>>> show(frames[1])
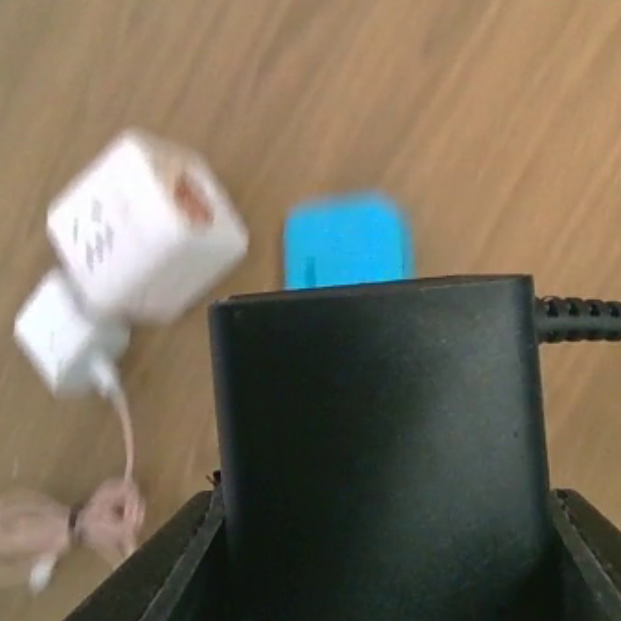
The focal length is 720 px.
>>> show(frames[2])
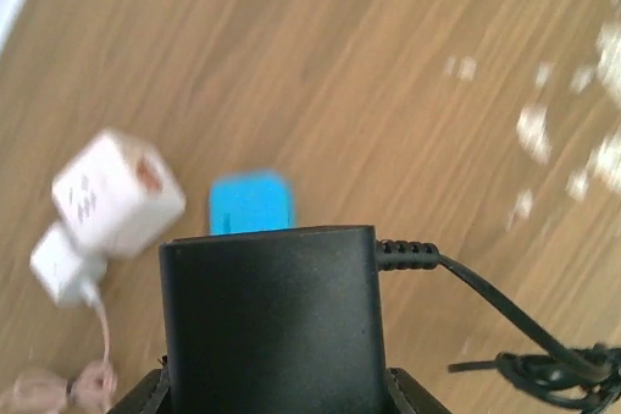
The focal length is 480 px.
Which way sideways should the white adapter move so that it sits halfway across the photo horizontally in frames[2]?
right
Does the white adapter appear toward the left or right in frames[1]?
left
